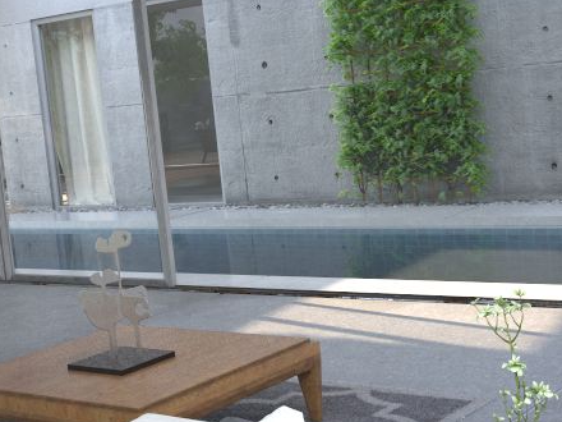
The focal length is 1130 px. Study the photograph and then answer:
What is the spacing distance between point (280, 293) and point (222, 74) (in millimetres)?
5823

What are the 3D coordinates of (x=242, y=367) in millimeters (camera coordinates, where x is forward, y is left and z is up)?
(4161, 144, -575)

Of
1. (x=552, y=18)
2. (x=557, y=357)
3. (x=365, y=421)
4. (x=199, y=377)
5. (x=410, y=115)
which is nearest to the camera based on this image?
(x=199, y=377)

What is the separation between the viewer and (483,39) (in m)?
10.8

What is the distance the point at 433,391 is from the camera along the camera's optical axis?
15.8ft

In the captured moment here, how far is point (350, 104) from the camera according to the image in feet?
38.1

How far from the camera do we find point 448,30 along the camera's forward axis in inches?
423

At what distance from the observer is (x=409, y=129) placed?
1128 centimetres

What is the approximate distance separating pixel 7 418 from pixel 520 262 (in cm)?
477

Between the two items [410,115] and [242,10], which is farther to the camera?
[242,10]

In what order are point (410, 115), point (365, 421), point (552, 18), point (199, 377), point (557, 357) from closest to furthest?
point (199, 377)
point (365, 421)
point (557, 357)
point (552, 18)
point (410, 115)

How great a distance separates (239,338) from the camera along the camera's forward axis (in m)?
4.62

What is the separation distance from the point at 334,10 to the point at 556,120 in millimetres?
2532

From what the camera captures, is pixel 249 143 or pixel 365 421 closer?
pixel 365 421

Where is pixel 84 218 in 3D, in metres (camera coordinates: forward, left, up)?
(8.47, 1.48, -0.05)

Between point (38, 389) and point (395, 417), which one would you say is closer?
point (38, 389)

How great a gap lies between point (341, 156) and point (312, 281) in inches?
163

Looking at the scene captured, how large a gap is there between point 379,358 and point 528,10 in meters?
5.93

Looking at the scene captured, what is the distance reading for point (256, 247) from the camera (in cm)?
1005

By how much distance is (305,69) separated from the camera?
1209cm

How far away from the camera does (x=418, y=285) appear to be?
23.7 feet

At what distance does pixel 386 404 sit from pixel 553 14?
6588 mm

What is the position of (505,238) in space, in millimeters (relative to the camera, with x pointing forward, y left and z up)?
(9184, -1790, -220)
